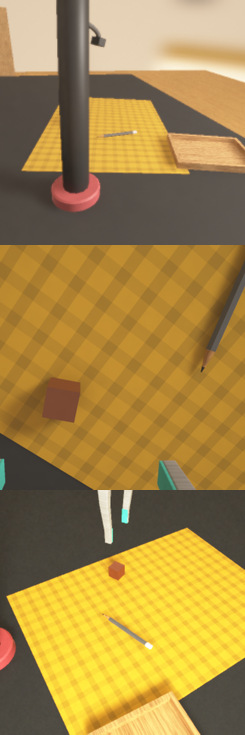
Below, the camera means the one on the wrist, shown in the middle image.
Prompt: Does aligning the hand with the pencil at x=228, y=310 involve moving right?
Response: yes

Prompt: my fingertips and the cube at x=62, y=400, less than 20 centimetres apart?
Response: yes

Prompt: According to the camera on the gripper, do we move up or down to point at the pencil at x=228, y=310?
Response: up

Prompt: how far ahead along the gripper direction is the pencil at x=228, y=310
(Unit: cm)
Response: 12.0 centimetres

